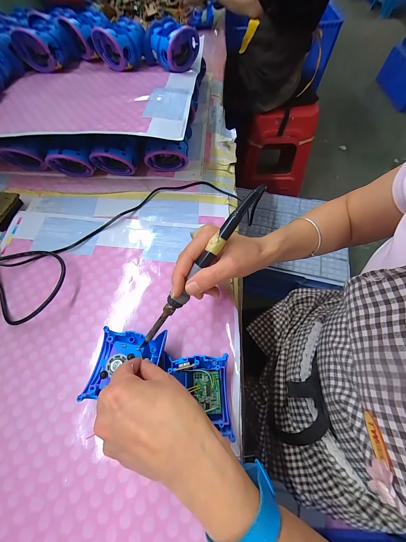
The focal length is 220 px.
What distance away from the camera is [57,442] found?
0.252 m

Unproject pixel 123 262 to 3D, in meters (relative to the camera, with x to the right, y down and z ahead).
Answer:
(-0.128, -0.014, 0.356)

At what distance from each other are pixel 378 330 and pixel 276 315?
289 mm

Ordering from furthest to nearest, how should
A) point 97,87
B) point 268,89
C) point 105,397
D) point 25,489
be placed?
point 268,89 → point 97,87 → point 25,489 → point 105,397

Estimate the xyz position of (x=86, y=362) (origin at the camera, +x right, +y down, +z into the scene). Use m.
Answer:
(-0.154, 0.121, 0.290)

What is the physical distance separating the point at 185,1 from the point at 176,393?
1.126 meters

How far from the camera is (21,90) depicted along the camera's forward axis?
422 mm

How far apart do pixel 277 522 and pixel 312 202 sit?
1.083 meters

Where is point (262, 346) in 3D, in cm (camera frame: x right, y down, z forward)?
(12.4, 15.7, 45.7)

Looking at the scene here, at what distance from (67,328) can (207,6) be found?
3.785ft

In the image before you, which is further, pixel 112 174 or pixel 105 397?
pixel 112 174

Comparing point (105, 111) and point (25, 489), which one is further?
point (105, 111)

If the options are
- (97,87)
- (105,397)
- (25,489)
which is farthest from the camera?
(97,87)

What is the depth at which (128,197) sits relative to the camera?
1.359 feet

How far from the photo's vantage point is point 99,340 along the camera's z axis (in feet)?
0.988

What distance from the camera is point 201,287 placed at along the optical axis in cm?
22.6

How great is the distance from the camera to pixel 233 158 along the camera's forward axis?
47.9 cm

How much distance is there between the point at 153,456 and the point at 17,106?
572 mm

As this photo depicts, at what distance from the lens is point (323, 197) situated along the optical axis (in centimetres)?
153.6

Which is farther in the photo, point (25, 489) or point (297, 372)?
point (297, 372)

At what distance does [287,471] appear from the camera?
0.377 meters

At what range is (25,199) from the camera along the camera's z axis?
0.417 m

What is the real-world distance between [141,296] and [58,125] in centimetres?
31.3
